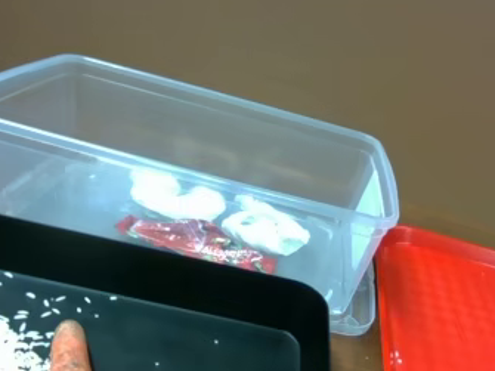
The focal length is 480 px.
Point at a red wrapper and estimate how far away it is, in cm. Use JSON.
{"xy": [197, 238], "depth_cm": 34.2}
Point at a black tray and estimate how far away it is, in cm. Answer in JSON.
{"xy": [229, 324], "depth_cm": 35.2}
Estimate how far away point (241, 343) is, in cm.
34.0
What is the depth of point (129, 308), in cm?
33.8
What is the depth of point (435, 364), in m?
0.373
